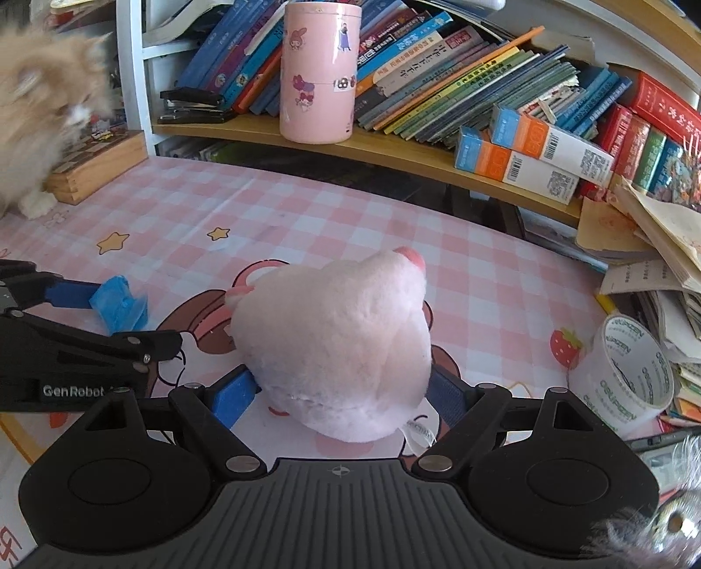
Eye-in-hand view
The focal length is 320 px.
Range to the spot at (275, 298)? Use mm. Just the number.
117
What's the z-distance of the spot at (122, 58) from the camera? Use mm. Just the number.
305
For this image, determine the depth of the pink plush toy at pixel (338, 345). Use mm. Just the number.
99
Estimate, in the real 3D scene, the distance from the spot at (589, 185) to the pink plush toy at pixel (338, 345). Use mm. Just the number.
375
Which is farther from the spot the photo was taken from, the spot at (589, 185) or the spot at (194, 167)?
spot at (194, 167)
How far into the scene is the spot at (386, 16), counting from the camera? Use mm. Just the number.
272
